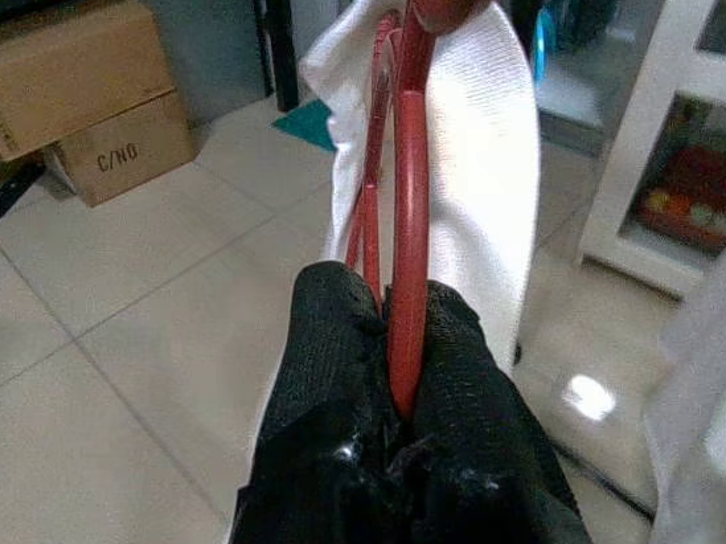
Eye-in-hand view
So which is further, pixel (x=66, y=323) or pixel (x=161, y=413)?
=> Pixel (x=66, y=323) is farther.
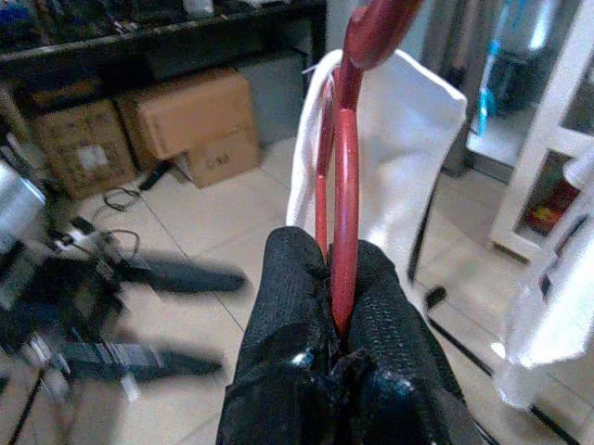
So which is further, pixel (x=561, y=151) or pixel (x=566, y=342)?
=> Pixel (x=561, y=151) is farther.
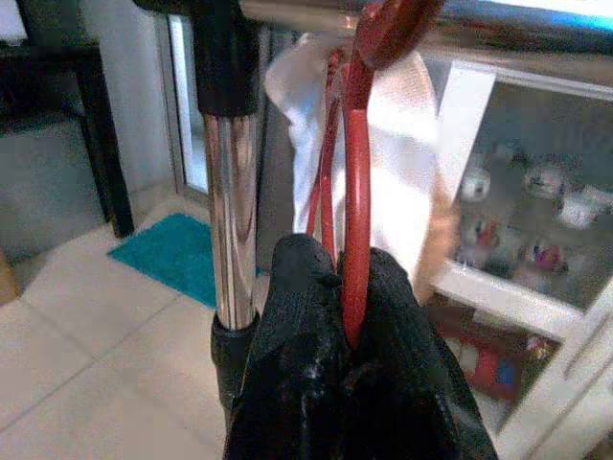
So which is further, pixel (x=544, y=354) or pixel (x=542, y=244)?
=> Pixel (x=544, y=354) is farther.
